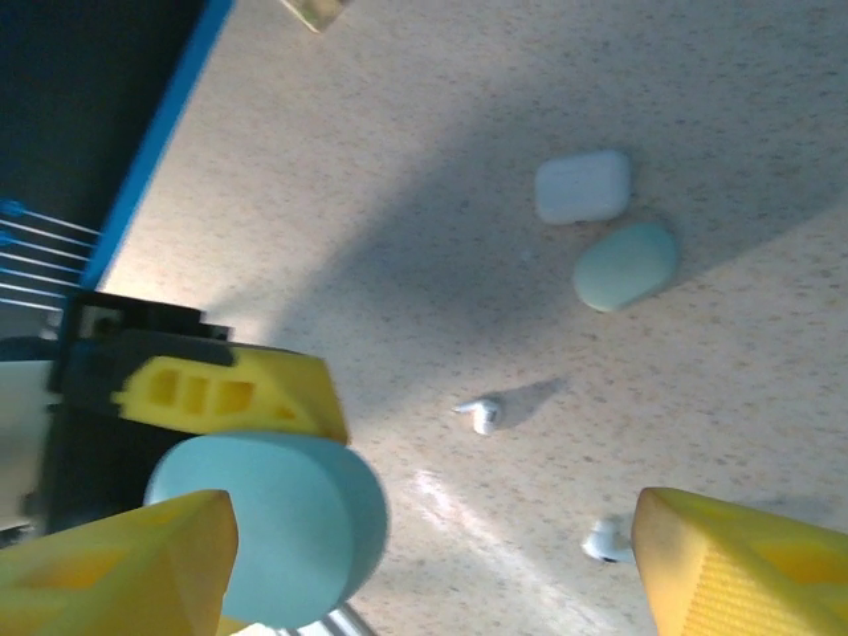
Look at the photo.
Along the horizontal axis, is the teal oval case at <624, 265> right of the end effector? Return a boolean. True
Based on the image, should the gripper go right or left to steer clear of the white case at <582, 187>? Left.
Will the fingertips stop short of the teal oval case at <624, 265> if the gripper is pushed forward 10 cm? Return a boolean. True
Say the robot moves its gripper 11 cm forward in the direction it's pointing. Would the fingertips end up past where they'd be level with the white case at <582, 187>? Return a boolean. False
